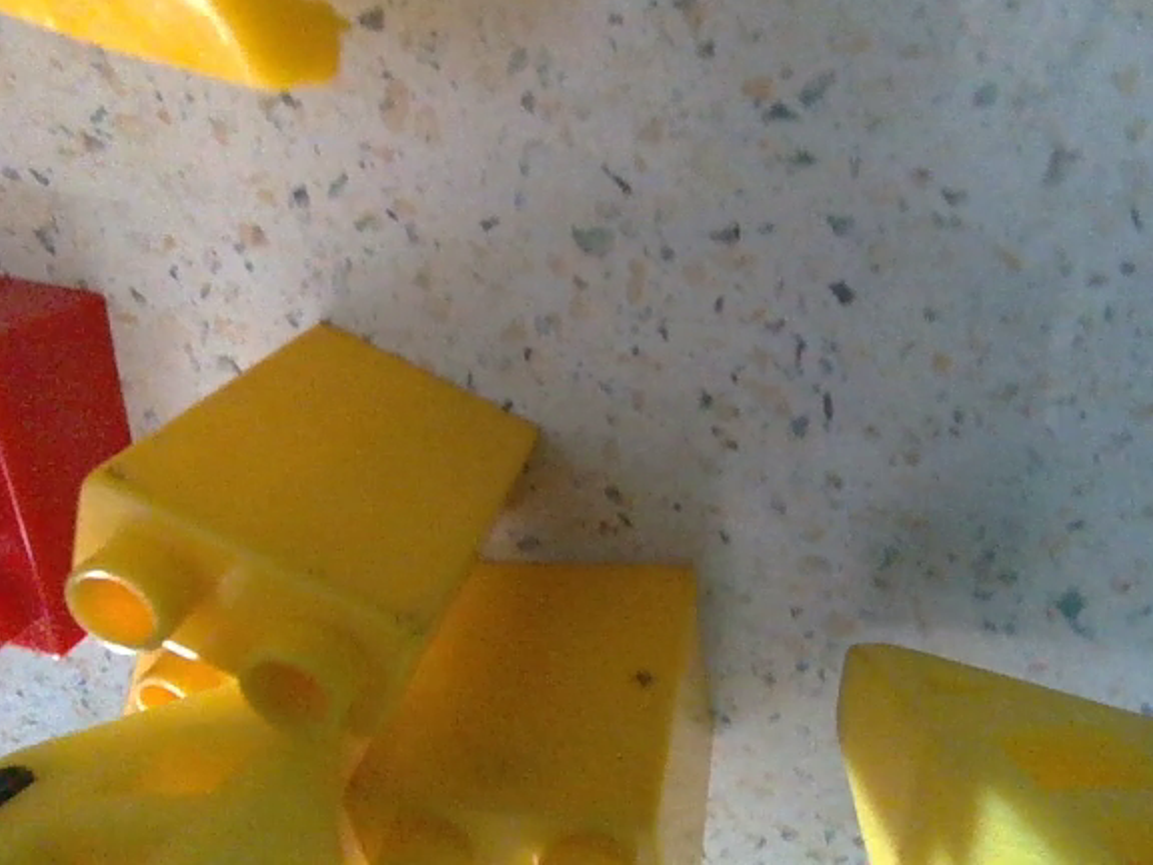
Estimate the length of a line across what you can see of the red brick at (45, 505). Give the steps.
Actual span ≈ 5.0 cm
Endpoints: (45, 285), (45, 651)
Span in the image = 651 − 285 = 366 px
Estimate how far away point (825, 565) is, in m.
0.099
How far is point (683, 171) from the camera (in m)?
0.082
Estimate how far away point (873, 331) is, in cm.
8.5
